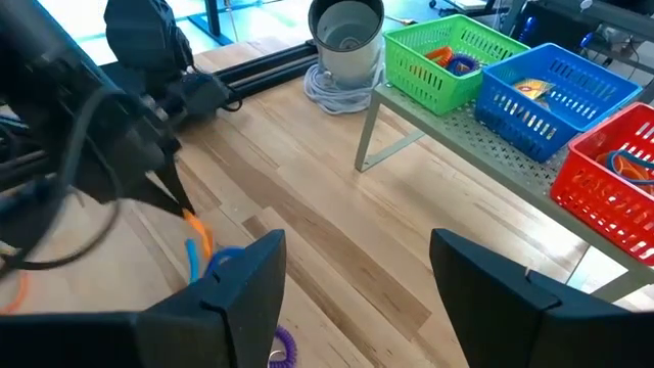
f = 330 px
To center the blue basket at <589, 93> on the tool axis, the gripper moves 29.2 cm to the right and 1.9 cm up.
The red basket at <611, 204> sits 26.0 cm from the camera.
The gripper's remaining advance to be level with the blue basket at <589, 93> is 30.6 cm.
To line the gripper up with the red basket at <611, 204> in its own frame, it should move 21.0 cm to the right and 5.2 cm down.
